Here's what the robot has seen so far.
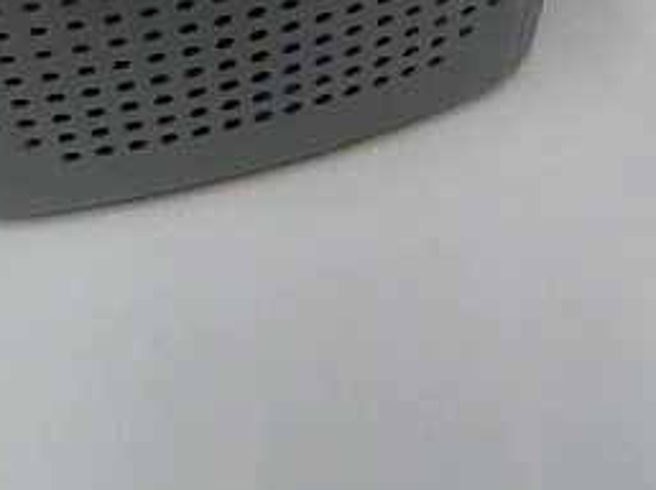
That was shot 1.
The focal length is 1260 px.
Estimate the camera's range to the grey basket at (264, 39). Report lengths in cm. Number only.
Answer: 37.1
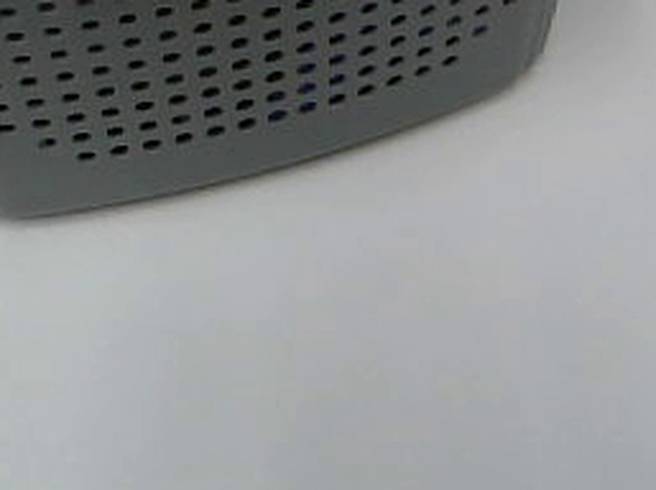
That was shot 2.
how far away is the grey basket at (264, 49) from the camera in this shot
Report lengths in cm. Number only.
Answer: 37.2
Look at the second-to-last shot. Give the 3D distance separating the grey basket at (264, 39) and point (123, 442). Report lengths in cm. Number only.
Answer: 12.6
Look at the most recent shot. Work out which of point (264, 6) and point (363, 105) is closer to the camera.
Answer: point (264, 6)
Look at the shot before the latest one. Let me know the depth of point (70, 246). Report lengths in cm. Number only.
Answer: 42.3
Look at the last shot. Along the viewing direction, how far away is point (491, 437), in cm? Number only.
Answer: 38.6
